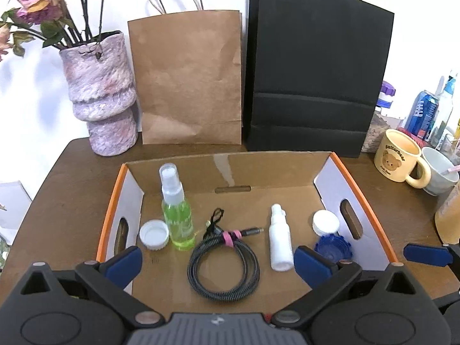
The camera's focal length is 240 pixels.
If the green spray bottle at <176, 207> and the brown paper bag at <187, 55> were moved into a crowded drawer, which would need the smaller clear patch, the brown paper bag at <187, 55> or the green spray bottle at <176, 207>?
the green spray bottle
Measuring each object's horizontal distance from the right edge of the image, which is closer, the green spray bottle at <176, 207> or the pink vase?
the green spray bottle
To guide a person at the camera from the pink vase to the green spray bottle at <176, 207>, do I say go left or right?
right
